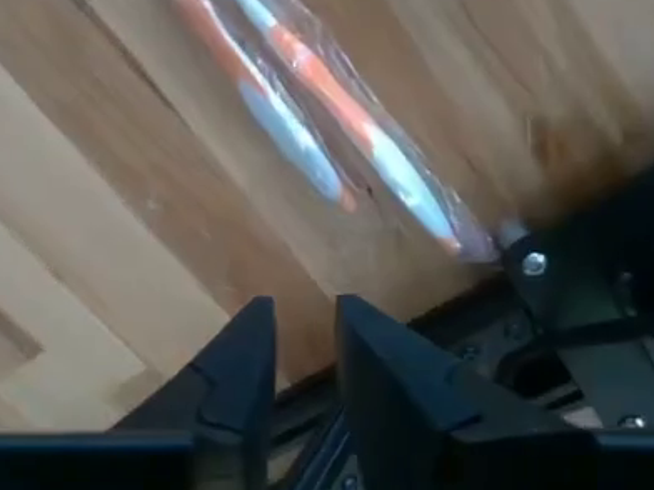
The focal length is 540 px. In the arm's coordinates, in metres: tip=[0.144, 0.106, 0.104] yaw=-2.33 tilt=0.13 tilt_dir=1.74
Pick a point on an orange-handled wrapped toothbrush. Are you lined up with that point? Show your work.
Orange-handled wrapped toothbrush: pixel (316, 77)
Where the gripper would land: (311, 138)
Gap right in the picture ≈ 0.001 m
Gap up in the picture ≈ 0.024 m
Picture right, in the arm's axes = (cos(yaw), sin(yaw)) = (cos(-2.33), sin(-2.33)) = (-0.688, -0.725)
Picture up, in the arm's axes = (-sin(yaw), cos(yaw)) = (0.725, -0.688)
Move = gap right · picture right + gap up · picture up = 0.001 · (-0.688, -0.725) + 0.024 · (0.725, -0.688) = (0.017, -0.017) m
Target = tip + move = (0.144, 0.106) + (0.017, -0.017) = (0.161, 0.089) m
Length of the move = √(0.017² + (-0.017)²) = 0.024 m
Lined up (within 0.02 m)? 0.024 ≥ 0.02, so no
